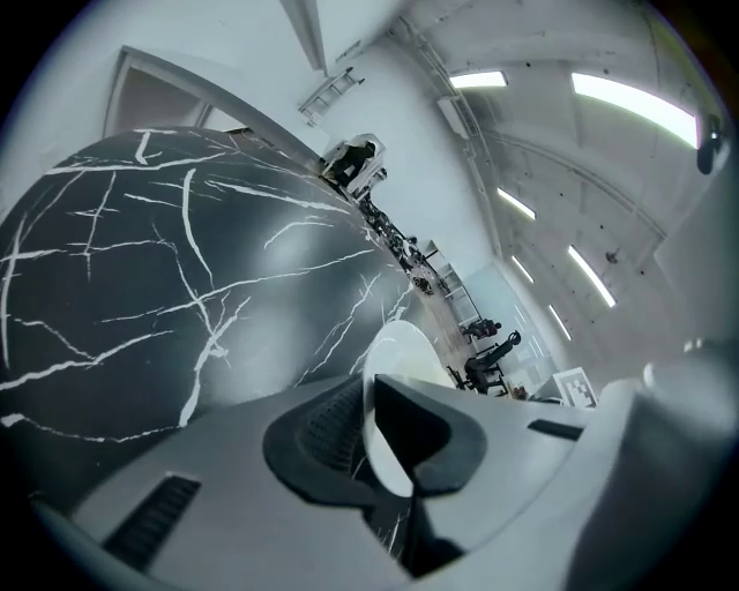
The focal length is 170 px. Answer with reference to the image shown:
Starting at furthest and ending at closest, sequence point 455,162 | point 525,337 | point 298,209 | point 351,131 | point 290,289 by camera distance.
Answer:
point 525,337, point 455,162, point 351,131, point 298,209, point 290,289

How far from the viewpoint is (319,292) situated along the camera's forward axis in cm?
22.3

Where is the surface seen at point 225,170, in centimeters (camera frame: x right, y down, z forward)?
(-21.8, -18.1, 18.5)

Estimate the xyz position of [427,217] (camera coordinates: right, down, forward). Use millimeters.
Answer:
(1638, -2062, 4599)

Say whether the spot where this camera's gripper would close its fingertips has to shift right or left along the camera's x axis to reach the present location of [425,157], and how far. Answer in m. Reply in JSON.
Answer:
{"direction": "right", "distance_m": 1.304}

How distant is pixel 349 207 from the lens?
528 mm

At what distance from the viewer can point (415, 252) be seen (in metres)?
4.462

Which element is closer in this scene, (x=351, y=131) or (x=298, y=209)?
(x=298, y=209)

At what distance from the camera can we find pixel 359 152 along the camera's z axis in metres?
1.934

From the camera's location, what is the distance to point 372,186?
3131 millimetres

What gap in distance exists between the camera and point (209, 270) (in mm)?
123

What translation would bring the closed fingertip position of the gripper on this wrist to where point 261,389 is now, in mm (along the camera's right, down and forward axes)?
(-92, 24, 2)

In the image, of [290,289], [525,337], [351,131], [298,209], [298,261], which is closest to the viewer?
[290,289]

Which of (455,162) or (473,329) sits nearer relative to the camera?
(455,162)

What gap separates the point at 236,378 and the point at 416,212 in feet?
16.661

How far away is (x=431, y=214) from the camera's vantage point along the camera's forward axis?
14.853 ft

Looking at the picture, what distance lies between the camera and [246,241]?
0.170 m

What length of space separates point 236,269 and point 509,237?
22.647 feet

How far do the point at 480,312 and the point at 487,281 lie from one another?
117.3 cm

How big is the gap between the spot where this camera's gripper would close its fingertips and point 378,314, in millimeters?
200

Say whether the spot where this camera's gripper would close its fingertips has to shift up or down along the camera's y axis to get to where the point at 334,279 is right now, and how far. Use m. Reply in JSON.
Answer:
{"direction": "up", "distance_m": 0.069}

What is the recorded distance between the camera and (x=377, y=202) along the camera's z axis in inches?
163.65

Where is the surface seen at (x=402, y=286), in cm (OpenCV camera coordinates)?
(9.4, -0.9, 49.8)

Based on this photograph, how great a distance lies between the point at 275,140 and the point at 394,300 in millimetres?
632

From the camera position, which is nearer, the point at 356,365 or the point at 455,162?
the point at 356,365

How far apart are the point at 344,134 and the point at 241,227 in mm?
4228

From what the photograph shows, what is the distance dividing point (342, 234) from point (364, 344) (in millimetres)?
247
